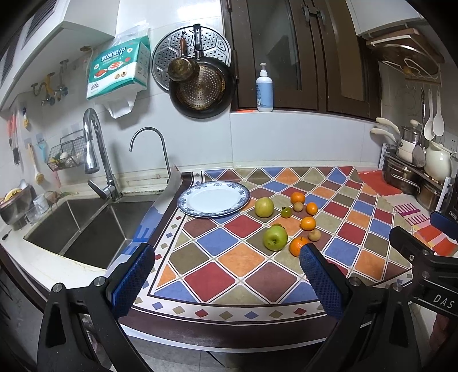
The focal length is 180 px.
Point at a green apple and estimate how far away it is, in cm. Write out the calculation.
Location: (275, 238)
Edges: (265, 247), (285, 228)
Size in the image = sqrt((285 - 265)**2 + (247 - 228)**2) = 28 px
Physical size ~ 5.3 cm
Depth = focal length * physical size / size in the image = 180 * 5.3 / 28 = 34.1 cm
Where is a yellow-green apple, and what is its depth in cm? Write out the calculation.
Location: (264, 207)
Edges: (264, 197), (264, 218)
Size in the image = 218 - 197 = 21 px
Physical size ~ 5.3 cm
Depth = focal length * physical size / size in the image = 180 * 5.3 / 21 = 45.4 cm
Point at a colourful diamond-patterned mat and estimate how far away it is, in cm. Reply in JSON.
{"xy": [229, 249], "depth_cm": 35.3}
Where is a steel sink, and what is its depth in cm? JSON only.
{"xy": [83, 226], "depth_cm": 47.3}
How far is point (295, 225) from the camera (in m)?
0.402
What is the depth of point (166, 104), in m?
0.556
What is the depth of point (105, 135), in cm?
60.4
